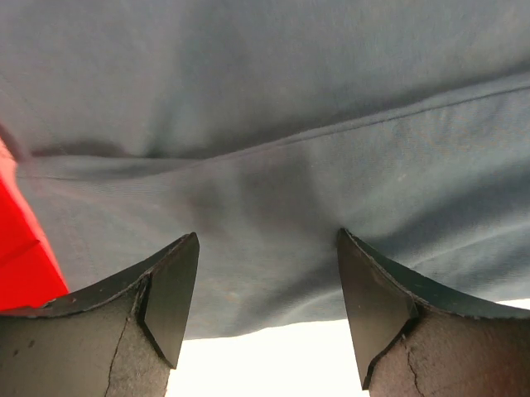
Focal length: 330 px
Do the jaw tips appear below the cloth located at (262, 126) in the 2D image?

Yes.

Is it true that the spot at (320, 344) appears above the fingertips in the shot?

No.

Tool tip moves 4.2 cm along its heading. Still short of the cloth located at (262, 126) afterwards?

No.

